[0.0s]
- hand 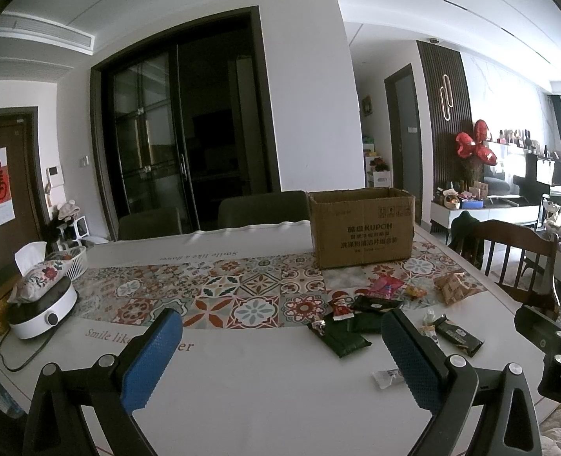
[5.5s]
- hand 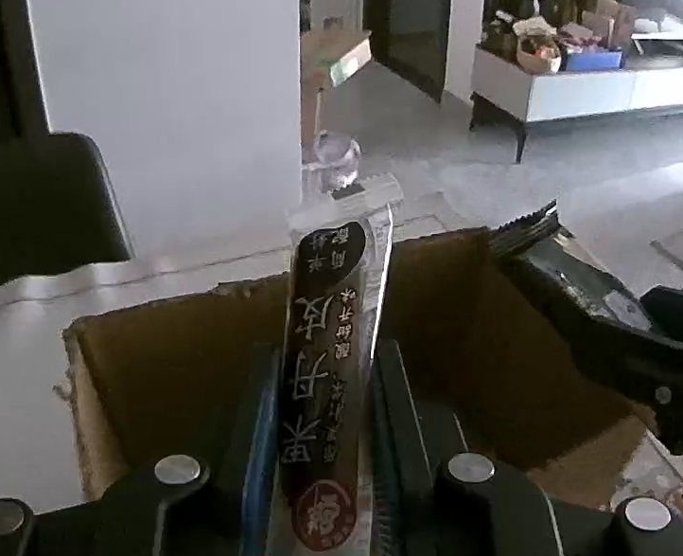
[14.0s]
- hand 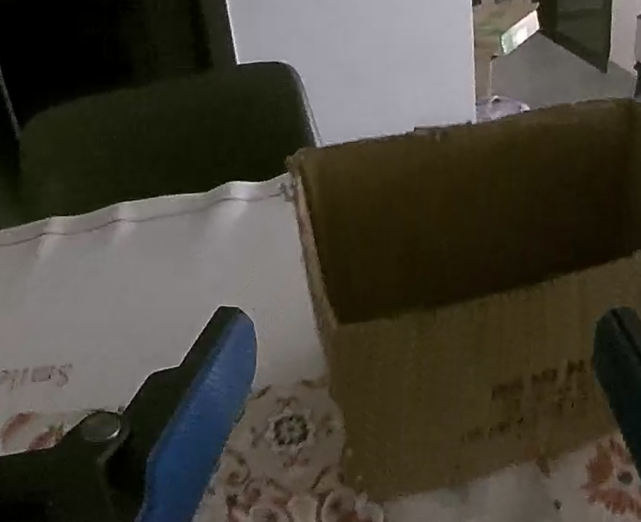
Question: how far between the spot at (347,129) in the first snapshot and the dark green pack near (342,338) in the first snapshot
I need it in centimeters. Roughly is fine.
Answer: 151 cm

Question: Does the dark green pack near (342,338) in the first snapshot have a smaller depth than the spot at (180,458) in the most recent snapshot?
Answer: no

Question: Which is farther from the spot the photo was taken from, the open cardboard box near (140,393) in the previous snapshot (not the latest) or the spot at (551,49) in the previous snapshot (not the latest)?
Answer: the spot at (551,49) in the previous snapshot (not the latest)

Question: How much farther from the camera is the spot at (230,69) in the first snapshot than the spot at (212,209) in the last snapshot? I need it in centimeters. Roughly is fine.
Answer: 97 cm

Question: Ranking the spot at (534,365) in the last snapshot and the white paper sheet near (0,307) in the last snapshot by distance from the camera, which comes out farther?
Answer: the white paper sheet near (0,307) in the last snapshot

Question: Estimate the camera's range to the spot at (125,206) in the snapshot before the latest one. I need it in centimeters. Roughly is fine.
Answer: 133 cm

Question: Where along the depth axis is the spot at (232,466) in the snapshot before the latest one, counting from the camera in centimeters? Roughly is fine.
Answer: 8 cm

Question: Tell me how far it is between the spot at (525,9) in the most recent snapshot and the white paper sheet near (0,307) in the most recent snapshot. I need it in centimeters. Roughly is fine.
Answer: 196 cm

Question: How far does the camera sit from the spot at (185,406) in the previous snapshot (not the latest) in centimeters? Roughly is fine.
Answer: 30 cm

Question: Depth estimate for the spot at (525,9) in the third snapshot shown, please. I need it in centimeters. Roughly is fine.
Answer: 183 cm

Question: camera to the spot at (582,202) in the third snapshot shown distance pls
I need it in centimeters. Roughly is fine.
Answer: 36 cm

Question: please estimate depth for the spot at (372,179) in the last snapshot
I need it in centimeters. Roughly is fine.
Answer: 33 cm

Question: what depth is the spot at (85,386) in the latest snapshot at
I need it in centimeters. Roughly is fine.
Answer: 41 cm

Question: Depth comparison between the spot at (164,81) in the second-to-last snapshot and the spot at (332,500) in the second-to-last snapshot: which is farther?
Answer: the spot at (164,81) in the second-to-last snapshot

